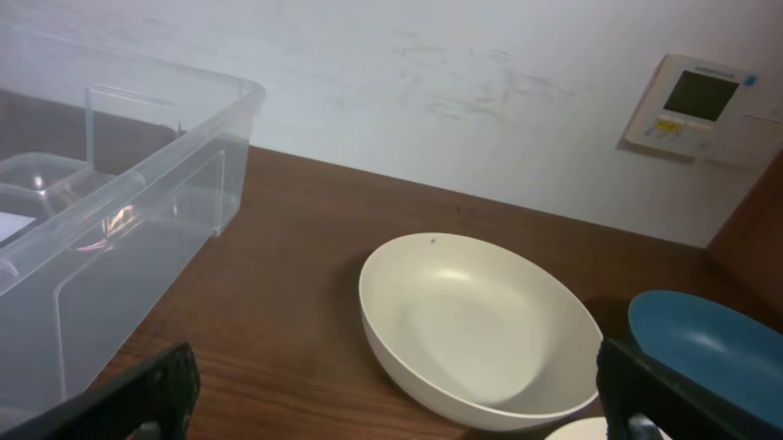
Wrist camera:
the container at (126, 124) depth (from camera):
417 mm
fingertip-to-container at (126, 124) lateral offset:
279 mm left
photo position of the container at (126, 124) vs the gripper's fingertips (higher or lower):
Higher
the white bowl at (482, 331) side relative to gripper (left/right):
Right
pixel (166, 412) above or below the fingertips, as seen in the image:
Below
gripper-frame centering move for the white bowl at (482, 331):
85 mm right, 175 mm down
